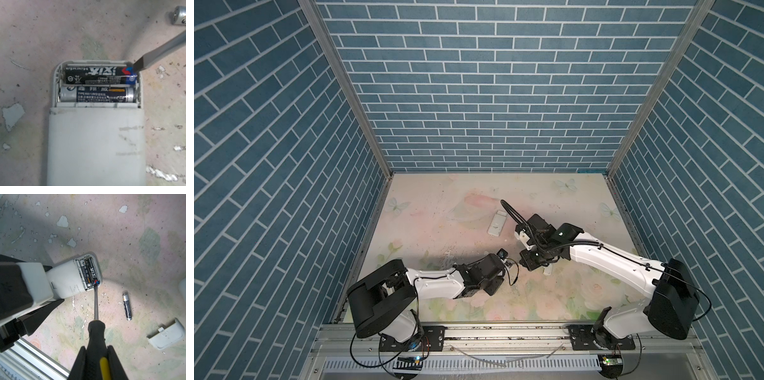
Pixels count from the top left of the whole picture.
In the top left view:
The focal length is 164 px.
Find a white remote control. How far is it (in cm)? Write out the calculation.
Position in the image: (95, 155)
Endpoints: (47, 153), (145, 153)
Size in pixels = 145 − 47 = 98 px
Real size ≈ 5.2 cm
Depth = focal length × real size / size in pixels = 164 × 5.2 / 98 = 8.7 cm
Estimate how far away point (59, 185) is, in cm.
8.5
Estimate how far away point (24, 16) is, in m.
0.116
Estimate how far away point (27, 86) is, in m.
0.110
